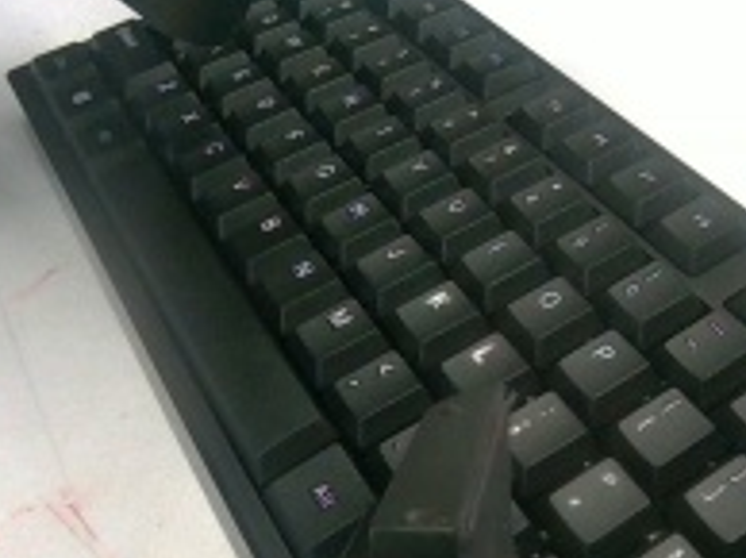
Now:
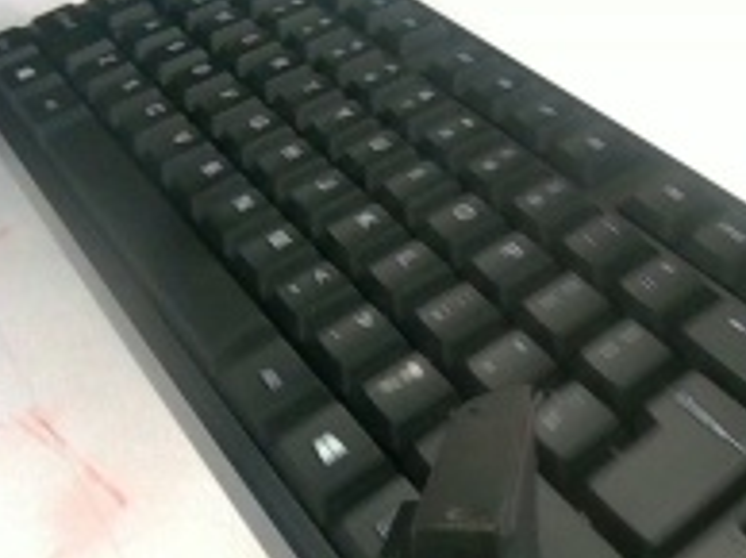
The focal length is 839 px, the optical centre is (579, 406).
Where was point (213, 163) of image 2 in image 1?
[273, 218]
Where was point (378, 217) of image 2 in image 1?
[454, 299]
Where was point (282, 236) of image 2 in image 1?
[345, 314]
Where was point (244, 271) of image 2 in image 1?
[301, 353]
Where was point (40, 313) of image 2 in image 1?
[79, 374]
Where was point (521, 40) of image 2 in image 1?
[614, 77]
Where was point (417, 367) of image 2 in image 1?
hidden
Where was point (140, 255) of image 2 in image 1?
[188, 325]
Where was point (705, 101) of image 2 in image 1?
out of view
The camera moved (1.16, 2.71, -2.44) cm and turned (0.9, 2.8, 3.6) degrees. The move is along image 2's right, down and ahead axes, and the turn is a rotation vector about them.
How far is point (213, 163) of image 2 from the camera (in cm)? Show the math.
Same point in image 1: (273, 218)
Lens distortion: small
Corrected for the turn = (273, 218) rotated by (-0.9, -2.8, -3.6) degrees = (216, 249)
Parallax in y = 249 - 163 = 86 px
Pixels from centre = 249 - 406 = -157 px
Depth = (focal length · move down - pixels from centre · move ahead) / parallax = (839 · 2.71 - (-157) · (-2.44)) / 86 = (2273.69 - 383.08) / 86 = 1890.61 / 86 = 22.0 cm
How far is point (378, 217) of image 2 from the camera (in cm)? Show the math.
Same point in image 1: (454, 299)
Lens distortion: small
Corrected for the turn = (454, 299) rotated by (-0.9, -2.8, -3.6) degrees = (406, 321)
Parallax in y = 321 - 217 = 104 px
Pixels from centre = 321 - 406 = -85 px
Depth = (focal length · move down - pixels from centre · move ahead) / parallax = (839 · 2.71 - (-85) · (-2.44)) / 104 = (2273.69 - 207.4) / 104 = 2066.29 / 104 = 19.9 cm
